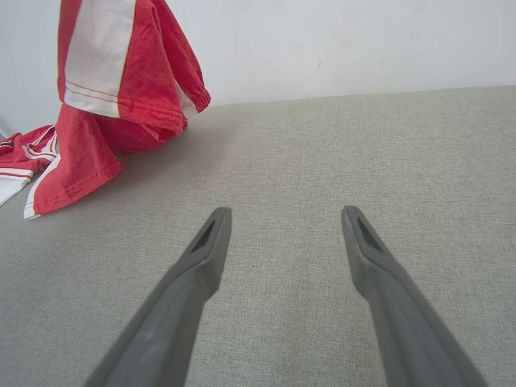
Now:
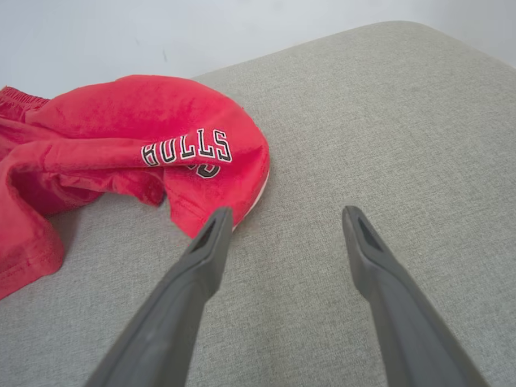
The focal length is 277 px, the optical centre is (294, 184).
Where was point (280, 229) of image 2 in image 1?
[438, 288]
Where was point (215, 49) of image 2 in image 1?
[365, 69]
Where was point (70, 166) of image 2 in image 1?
moved
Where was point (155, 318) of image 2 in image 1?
on the gripper
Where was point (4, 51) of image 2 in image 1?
[193, 32]
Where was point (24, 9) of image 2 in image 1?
[220, 1]
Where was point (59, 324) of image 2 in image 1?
[238, 297]
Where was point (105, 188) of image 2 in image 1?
moved
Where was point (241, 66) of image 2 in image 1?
[398, 100]
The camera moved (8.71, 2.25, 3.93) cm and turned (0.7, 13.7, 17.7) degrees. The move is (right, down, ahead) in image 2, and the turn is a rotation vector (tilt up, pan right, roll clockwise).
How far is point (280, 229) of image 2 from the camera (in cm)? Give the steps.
Match in image 1: (438, 288)
Lens distortion: small
Corrected for the turn = (438, 288) rotated by (-0.7, -13.7, -17.7) degrees = (385, 247)
Disparity in x = 385 − 280 = 105 px
Pixels from centre = 385 − 294 = 91 px
Depth = (focal length × move right − pixels from centre × move ahead) / disparity = (277 × 8.71 − 91 × 3.93) / 105 = (2412.67 − 357.63) / 105 = 2055.04 / 105 = 19.6 cm
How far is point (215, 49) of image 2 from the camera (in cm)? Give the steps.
Match in image 1: (365, 69)
Lens distortion: small
Corrected for the turn = (365, 69) rotated by (-0.7, -13.7, -17.7) degrees = (262, 69)
Disparity in x = 262 − 215 = 47 px
Pixels from centre = 262 − 294 = -32 px
Depth = (focal length × move right − pixels from centre × move ahead) / disparity = (277 × 8.71 − (-32) × 3.93) / 47 = (2412.67 − (-125.76)) / 47 = 2538.43 / 47 = 54.0 cm
